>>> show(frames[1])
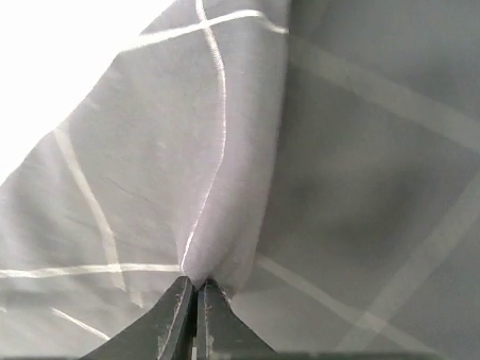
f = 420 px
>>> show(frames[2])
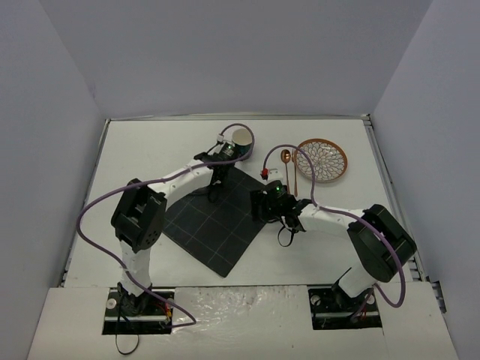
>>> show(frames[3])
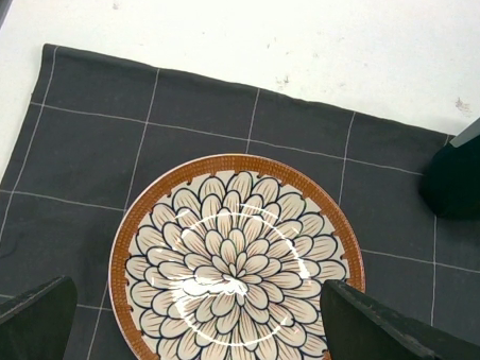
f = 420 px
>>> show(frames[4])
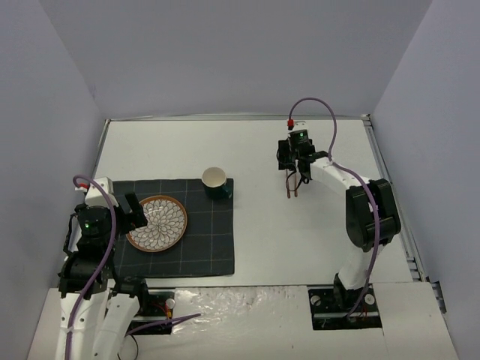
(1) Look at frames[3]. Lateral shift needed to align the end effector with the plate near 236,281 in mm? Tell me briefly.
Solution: 24 mm to the right to line up with the plate near 236,281.
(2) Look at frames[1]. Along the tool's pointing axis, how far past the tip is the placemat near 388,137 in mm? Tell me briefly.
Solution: Something like 61 mm.
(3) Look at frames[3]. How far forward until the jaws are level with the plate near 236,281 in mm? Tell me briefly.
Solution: About 115 mm along the axis.
